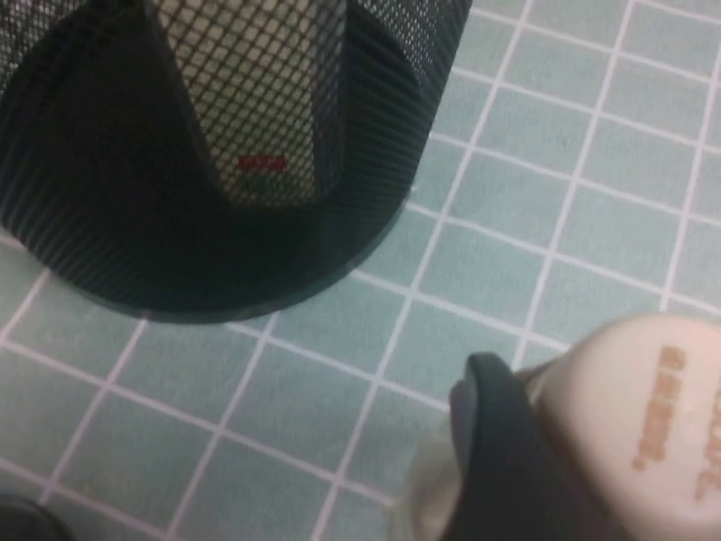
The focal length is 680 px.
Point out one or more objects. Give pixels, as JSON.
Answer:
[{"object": "beige cap", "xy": [648, 417]}]

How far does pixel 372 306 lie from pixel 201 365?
76 mm

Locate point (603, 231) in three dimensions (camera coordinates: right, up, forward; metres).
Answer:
(0.110, 0.024, 0.308)

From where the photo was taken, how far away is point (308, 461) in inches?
10.43

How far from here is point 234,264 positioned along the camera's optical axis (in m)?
0.27

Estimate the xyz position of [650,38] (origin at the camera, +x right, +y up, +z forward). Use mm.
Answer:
(152, 128, 358)

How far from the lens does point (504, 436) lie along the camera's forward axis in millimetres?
90

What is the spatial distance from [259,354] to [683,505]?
0.21 meters

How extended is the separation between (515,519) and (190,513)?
209 millimetres

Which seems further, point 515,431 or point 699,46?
point 699,46

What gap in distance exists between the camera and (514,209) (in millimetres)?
315

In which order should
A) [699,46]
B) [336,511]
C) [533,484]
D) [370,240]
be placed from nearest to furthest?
[533,484] < [336,511] < [370,240] < [699,46]

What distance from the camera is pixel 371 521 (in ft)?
0.84

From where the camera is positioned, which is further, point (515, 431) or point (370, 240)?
point (370, 240)

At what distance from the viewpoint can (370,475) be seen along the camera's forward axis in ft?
0.86

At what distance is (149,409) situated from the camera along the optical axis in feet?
0.90

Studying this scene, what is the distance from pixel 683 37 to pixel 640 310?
0.16 metres

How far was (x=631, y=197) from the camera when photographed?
1.037ft
